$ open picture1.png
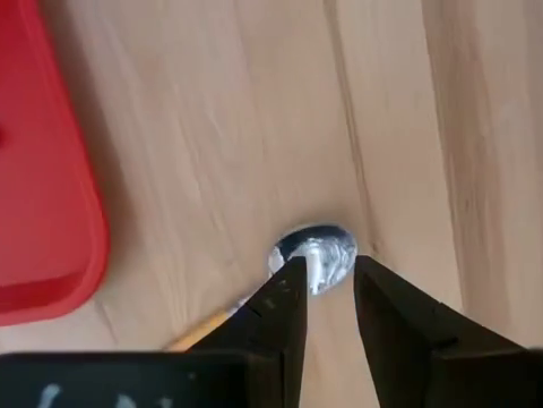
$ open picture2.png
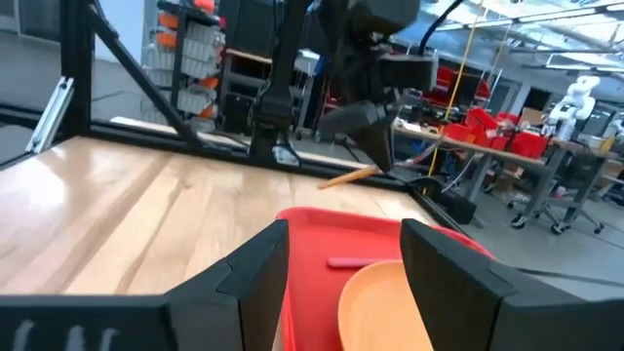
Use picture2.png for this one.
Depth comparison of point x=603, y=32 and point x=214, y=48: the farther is point x=603, y=32.
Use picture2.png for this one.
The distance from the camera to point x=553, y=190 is 3.35 m.
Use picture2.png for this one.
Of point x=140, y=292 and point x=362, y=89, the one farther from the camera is point x=362, y=89.
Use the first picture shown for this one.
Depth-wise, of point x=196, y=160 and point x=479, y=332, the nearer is point x=479, y=332.
